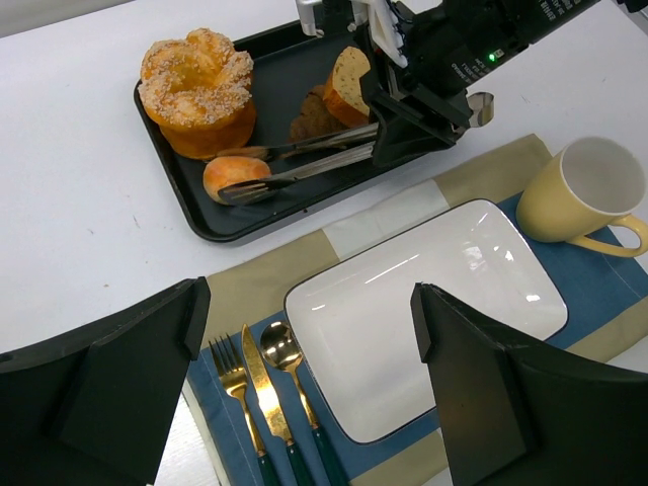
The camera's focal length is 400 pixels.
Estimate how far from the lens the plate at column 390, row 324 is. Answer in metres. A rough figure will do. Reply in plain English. That's 0.38 meters.
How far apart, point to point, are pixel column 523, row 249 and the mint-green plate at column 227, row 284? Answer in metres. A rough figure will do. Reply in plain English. The camera can't see the mint-green plate from here.
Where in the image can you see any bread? column 235, row 174
